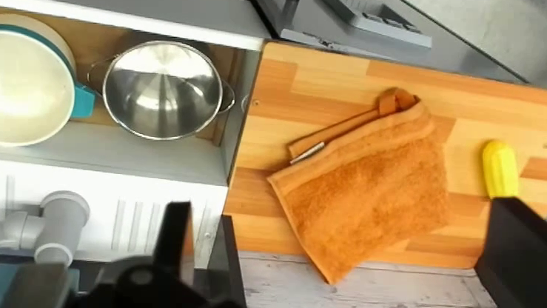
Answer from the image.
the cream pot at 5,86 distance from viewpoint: 56 centimetres
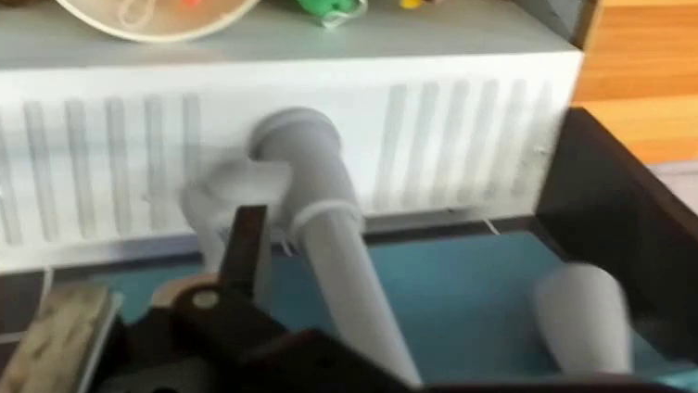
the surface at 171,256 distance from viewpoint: 38 centimetres
